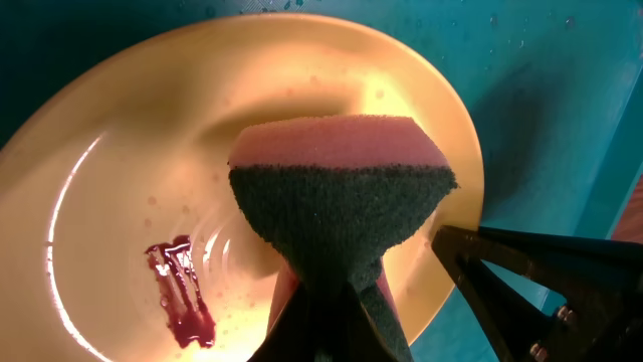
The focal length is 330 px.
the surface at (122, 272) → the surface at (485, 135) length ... 17.1 cm
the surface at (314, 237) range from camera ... 7.6 cm
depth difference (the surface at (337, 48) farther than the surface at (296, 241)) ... 3.3 cm
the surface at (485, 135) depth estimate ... 16.1 cm
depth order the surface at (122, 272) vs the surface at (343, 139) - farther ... the surface at (122, 272)
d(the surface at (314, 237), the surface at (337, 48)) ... 6.7 cm
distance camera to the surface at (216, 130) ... 11.2 cm
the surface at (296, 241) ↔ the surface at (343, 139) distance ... 2.8 cm
